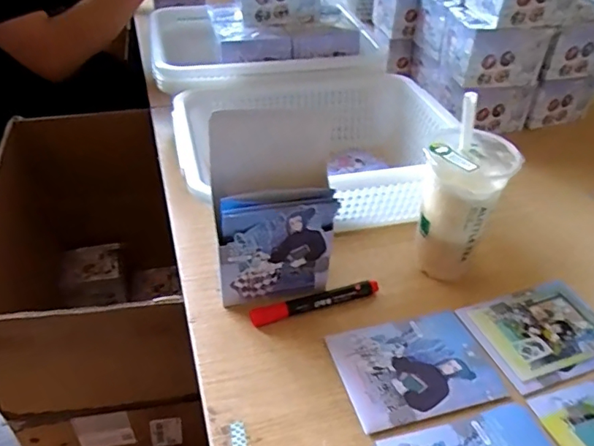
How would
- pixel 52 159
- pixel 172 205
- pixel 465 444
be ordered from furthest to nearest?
1. pixel 52 159
2. pixel 172 205
3. pixel 465 444

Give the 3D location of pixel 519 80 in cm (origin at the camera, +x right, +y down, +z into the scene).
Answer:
(33.5, -21.4, 77.3)

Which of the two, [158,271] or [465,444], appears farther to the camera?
[158,271]

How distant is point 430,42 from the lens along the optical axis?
856 millimetres

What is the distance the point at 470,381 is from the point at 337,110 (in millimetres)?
440

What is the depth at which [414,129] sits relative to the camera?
2.396 feet

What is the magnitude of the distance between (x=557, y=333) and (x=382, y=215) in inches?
8.95

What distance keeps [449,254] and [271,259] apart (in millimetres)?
194

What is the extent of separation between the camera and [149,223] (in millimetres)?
1181

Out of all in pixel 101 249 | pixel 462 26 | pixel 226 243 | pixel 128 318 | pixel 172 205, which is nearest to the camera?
pixel 226 243

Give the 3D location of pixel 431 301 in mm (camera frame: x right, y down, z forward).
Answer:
(151, 88, 577)

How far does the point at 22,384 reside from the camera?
2.134ft

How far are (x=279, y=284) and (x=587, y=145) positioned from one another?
1.980ft

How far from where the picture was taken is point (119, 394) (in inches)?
27.20

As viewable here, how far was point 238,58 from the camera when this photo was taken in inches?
28.59

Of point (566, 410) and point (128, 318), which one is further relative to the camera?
point (128, 318)

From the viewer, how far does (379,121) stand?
759 millimetres

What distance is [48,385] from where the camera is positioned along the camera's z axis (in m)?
0.659

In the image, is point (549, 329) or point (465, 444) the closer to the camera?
point (465, 444)

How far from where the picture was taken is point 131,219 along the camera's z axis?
116.4cm

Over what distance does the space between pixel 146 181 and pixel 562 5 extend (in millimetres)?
845

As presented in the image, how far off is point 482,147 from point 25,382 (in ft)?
2.017

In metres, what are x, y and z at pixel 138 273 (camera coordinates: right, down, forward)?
(-0.374, 0.120, 1.208)
